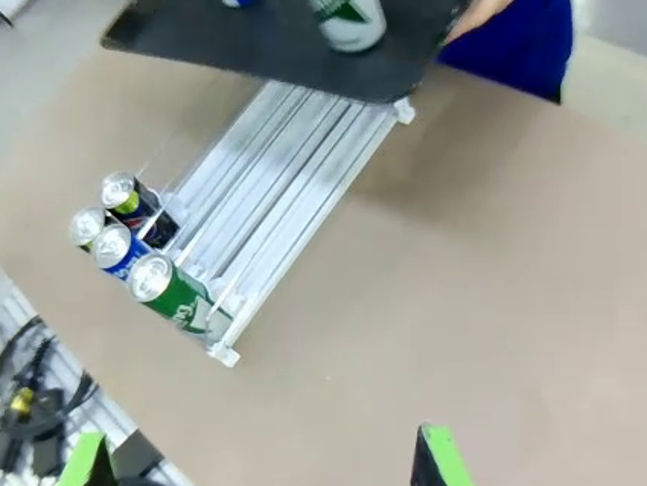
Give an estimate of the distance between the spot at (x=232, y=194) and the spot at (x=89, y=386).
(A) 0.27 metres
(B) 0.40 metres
B
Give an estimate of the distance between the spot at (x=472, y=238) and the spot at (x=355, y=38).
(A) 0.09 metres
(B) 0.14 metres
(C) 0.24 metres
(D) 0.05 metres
C
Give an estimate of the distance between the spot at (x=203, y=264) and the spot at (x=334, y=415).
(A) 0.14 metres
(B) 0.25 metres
B
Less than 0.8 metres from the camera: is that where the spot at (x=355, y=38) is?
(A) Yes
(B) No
A
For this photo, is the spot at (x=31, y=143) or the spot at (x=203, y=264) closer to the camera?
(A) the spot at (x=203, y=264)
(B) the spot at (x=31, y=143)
A
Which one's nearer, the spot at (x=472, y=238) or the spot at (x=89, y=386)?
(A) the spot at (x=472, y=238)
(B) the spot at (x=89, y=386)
A
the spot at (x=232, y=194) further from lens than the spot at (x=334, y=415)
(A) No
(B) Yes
B
